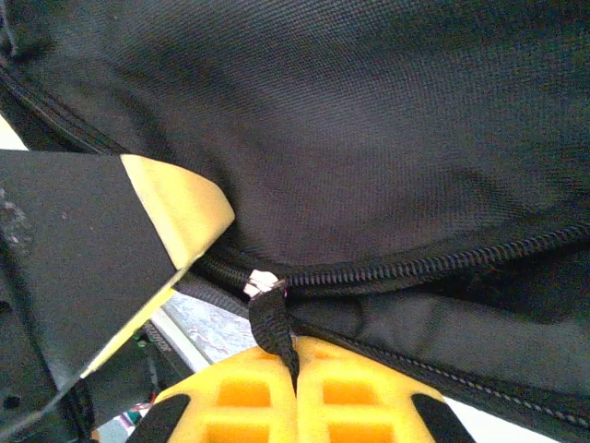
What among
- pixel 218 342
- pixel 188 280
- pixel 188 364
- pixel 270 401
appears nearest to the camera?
pixel 270 401

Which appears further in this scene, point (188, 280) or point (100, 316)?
point (188, 280)

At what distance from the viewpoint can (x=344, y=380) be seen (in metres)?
0.071

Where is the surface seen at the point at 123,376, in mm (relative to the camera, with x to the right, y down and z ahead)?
(-143, 128, 291)

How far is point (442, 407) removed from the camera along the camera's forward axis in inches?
2.34

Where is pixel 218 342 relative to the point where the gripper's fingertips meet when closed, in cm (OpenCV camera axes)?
(-6.2, 6.0, 18.2)

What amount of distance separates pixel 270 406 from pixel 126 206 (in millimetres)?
64

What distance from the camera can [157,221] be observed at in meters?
0.097

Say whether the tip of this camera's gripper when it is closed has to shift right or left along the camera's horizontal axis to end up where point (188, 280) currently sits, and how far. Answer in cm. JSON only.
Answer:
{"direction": "left", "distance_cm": 3.6}

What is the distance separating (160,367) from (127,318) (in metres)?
0.259

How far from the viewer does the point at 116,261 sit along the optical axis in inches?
3.53

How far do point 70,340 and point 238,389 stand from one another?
0.041 m

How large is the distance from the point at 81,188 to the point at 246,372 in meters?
0.063

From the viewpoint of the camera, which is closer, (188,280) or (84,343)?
(84,343)

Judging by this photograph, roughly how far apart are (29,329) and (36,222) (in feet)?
0.080

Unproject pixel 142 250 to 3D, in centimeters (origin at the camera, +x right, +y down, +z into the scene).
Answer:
(-4.1, 0.8, 9.3)

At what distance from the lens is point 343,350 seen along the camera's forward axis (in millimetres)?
82

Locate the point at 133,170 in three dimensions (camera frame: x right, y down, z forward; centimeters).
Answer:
(-4.5, -1.3, 9.9)

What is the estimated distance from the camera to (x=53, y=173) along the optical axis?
9.1 centimetres

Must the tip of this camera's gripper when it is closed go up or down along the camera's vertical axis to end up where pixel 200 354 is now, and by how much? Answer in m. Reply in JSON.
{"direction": "down", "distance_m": 0.076}

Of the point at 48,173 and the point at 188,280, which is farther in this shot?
the point at 188,280

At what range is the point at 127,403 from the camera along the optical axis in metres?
0.293

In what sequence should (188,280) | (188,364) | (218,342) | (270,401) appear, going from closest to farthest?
1. (270,401)
2. (188,280)
3. (218,342)
4. (188,364)

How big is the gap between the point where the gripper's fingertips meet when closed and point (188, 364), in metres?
0.250

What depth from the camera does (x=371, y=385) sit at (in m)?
0.070

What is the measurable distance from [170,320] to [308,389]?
10.95 inches

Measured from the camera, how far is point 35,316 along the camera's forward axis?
3.17 inches
